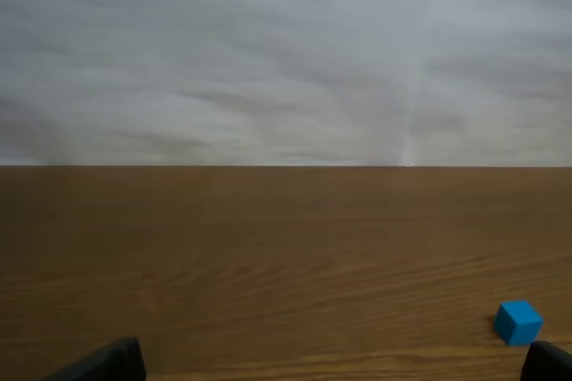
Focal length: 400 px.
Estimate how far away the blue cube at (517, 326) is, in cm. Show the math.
Physical size ≈ 3.8 cm
Edges: (517, 301), (517, 345)
Apparent size = 345 - 301 = 44 px
Depth = focal length · physical size / apparent size = 400 · 3.8 / 44 = 34.5 cm
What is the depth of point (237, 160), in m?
0.634
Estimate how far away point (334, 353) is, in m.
0.324
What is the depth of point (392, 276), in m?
0.418
